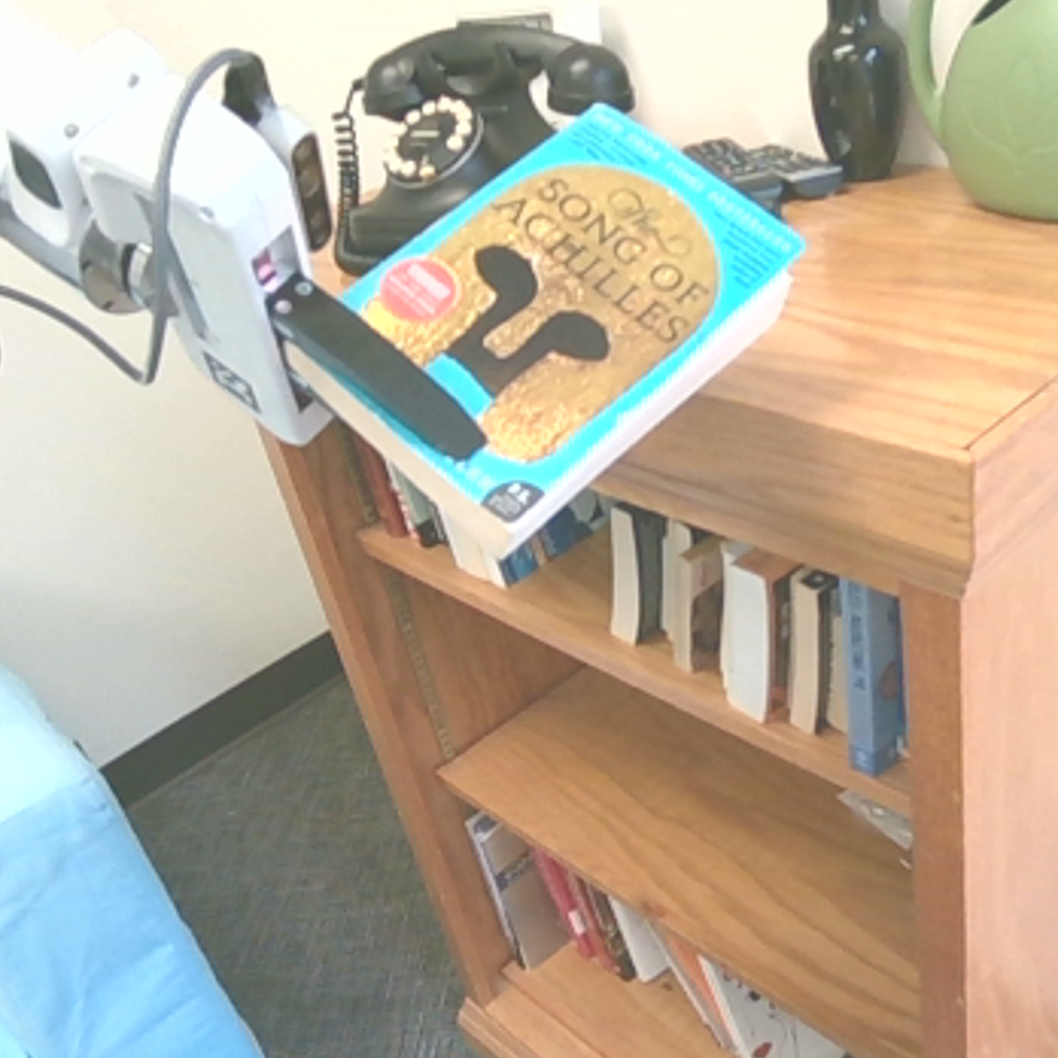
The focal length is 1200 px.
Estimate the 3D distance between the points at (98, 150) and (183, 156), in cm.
3.2
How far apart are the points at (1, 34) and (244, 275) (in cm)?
16.5
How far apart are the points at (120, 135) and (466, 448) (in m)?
0.177
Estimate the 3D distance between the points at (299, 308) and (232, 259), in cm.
4.0
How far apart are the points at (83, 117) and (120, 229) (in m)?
0.048
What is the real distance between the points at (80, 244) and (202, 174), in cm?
10.2
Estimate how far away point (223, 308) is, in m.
0.506
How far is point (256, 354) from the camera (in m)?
0.529
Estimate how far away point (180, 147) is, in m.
0.435
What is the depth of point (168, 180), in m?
0.430
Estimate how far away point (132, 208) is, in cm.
47.7
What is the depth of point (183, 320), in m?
0.557
